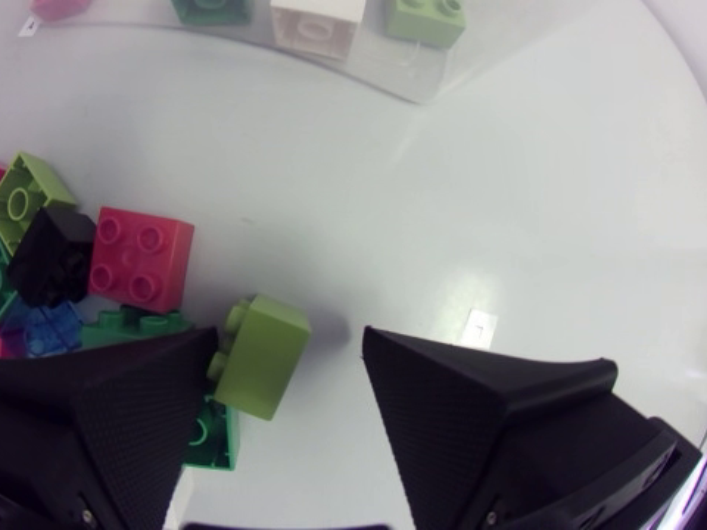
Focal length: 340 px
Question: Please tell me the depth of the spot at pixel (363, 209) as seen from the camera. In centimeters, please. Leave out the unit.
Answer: 12.5

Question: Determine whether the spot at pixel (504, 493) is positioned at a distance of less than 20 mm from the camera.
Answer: no

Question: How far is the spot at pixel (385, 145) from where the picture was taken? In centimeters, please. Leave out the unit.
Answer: 12.6

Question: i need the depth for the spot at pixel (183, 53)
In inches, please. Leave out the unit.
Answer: 4.3

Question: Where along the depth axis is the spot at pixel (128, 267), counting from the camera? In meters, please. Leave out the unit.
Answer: 0.091

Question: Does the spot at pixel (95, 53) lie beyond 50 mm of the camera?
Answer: yes

